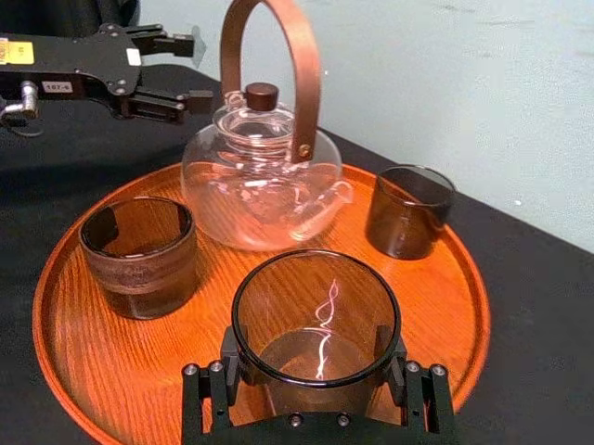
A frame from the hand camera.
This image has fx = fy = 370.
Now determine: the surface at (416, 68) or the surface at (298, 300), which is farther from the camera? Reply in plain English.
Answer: Farther: the surface at (416, 68)
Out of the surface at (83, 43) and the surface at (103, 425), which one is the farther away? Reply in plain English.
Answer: The surface at (83, 43) sits farther back.
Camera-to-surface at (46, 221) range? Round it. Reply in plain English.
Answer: That's 33 cm.
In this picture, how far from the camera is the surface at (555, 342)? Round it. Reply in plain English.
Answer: 26 cm.
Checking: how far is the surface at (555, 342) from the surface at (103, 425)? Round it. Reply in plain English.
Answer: Estimated: 30 cm.
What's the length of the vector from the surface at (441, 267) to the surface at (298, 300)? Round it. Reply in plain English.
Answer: They're about 17 cm apart.
